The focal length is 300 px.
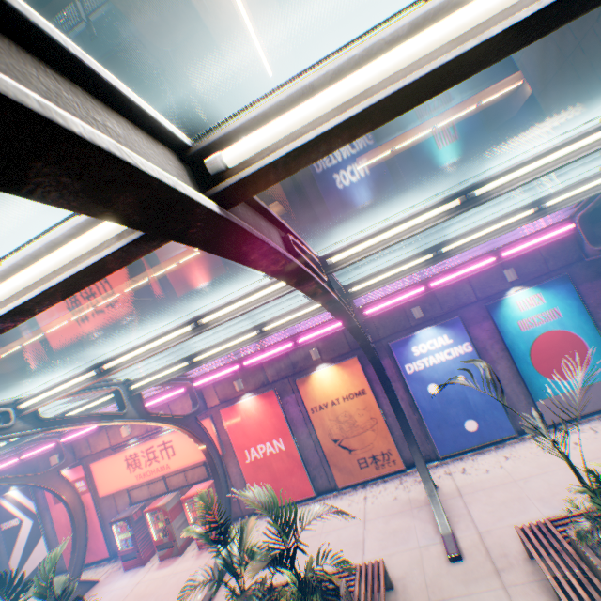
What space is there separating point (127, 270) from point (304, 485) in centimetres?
1680

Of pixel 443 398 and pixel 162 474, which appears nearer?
pixel 443 398

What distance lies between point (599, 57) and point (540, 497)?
11.6 m

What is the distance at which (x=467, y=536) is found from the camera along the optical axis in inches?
289

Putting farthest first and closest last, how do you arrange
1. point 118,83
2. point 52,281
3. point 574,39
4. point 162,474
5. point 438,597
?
1. point 162,474
2. point 574,39
3. point 438,597
4. point 52,281
5. point 118,83

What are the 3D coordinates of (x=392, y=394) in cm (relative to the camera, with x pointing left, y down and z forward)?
(-300, 309, 984)

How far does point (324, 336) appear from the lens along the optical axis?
1184cm

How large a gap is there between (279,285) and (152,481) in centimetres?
1330

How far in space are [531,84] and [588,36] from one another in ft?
8.29

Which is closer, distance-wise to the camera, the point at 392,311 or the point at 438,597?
the point at 438,597

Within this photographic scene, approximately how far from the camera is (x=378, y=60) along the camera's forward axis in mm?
1266

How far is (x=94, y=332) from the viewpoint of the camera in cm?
4188

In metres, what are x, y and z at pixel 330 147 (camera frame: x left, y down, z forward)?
(-0.14, -0.73, 1.43)

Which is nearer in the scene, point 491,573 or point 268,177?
point 268,177

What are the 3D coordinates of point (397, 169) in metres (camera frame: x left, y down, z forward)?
(-17.97, -24.22, 55.56)

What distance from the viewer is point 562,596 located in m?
4.77

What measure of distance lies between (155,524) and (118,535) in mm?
1953

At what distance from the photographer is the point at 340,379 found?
11539 mm

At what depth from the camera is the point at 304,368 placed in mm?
11992

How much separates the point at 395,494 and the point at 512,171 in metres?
10.1

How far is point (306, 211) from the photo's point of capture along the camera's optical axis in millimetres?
18453

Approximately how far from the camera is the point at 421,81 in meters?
1.23

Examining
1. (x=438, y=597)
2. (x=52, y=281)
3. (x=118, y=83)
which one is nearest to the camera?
(x=118, y=83)
